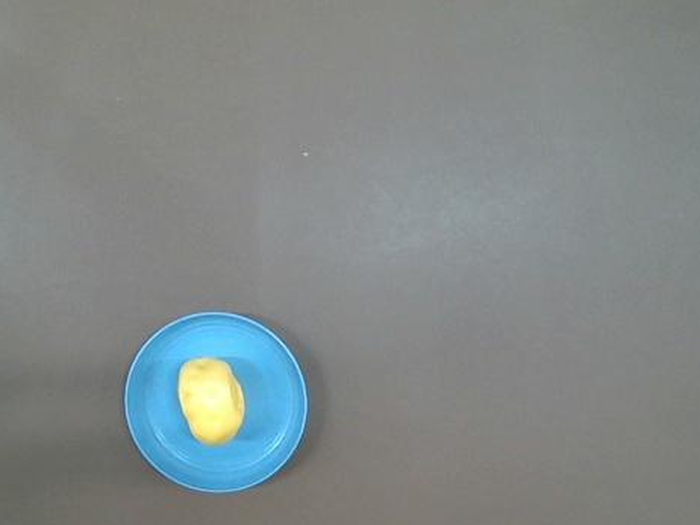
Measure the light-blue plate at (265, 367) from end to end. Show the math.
True size ≈ 19.9 cm
Edge pixels: (125, 402), (306, 402)
Size in the image = 306 - 125 = 181 px
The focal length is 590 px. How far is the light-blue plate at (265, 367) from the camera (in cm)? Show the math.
Depth = focal length · true size / size in the image = 590 · 19.9 / 181 = 64.9 cm
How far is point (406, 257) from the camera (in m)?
0.628
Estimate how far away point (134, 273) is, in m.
0.640
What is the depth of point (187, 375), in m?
0.611
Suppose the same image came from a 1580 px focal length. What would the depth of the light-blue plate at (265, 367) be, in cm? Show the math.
Depth = focal length · true size / size in the image = 1580 · 19.9 / 181 = 173.7 cm
